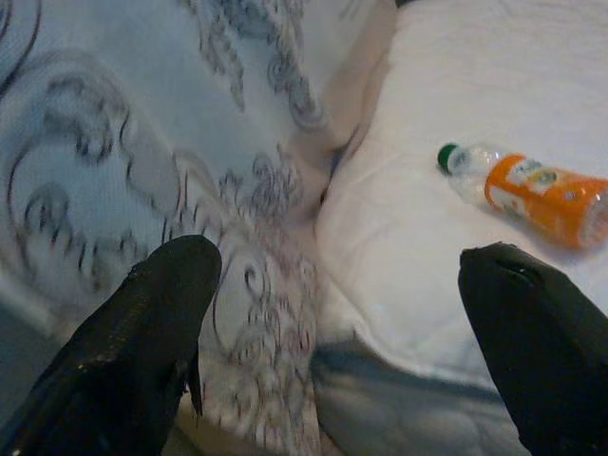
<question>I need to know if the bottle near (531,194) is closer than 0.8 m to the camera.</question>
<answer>yes</answer>
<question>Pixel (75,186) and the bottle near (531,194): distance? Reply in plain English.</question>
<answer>The distance separating pixel (75,186) and the bottle near (531,194) is roughly 0.340 m.</answer>
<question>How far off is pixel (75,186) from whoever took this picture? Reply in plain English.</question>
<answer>By my estimate, pixel (75,186) is 0.177 m from the camera.</answer>
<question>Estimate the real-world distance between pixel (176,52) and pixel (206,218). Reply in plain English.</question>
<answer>In the real scene, pixel (176,52) and pixel (206,218) are separated by 0.109 m, point to point.</answer>
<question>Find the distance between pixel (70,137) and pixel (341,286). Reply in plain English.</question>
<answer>The straight-line distance between pixel (70,137) and pixel (341,286) is 0.257 m.</answer>
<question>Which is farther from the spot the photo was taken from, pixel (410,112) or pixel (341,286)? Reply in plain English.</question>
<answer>Comparing how far pixel (410,112) and pixel (341,286) are from the camera, the farther is pixel (410,112).</answer>
